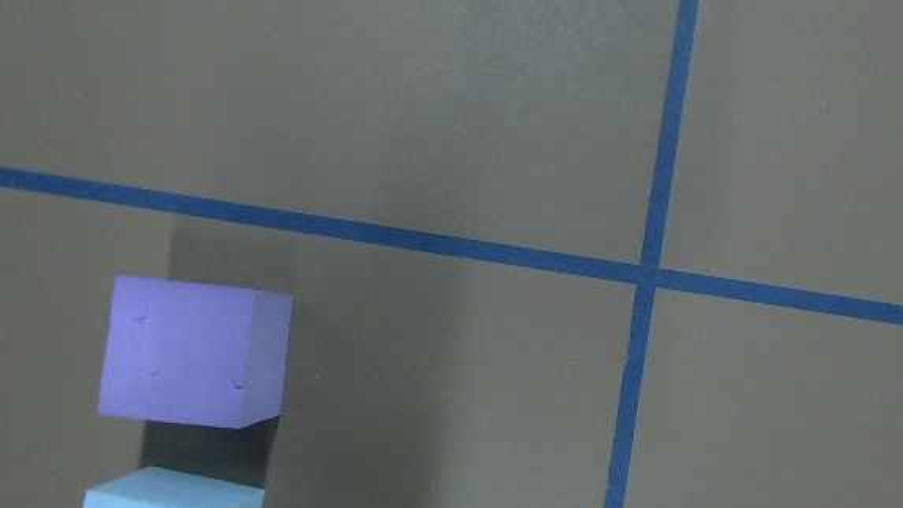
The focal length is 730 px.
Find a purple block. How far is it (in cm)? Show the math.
Location: (194, 351)
Opposite edges: (107, 344), (284, 364)
Apparent size = sqrt((284 - 107)^2 + (364 - 344)^2) = 178 px
Actual size: about 7.8 cm
Distance = focal length * actual size / apparent size = 730 * 7.8 / 178 = 32.0 cm
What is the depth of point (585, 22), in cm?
38.2
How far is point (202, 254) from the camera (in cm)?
37.5
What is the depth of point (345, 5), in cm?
38.2
